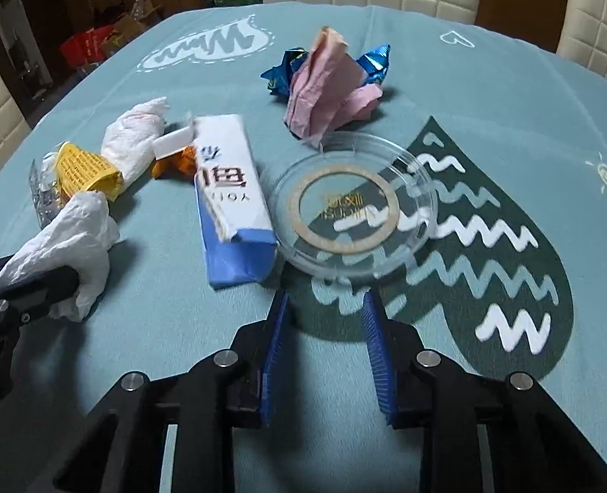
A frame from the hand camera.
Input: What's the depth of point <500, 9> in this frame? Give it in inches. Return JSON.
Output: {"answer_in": 14.3}
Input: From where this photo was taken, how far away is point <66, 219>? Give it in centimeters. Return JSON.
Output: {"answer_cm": 11.3}
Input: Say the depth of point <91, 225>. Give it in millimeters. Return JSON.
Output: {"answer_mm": 123}
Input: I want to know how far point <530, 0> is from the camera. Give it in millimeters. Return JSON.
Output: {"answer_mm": 323}
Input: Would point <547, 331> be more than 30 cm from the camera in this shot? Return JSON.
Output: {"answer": false}
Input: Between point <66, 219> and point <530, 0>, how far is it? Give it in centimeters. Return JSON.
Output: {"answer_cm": 72.7}
